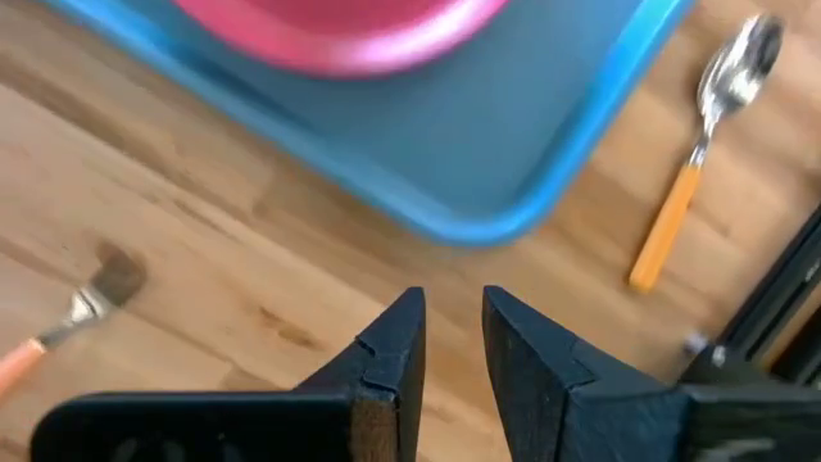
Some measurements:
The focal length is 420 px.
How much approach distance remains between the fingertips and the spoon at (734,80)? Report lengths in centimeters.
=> roughly 21.0 centimeters
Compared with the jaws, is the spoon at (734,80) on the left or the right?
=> right
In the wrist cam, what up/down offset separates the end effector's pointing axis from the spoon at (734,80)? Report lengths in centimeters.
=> 5.3 centimeters up
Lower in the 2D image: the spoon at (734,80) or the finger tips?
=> the finger tips
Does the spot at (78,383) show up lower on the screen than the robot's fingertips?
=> yes
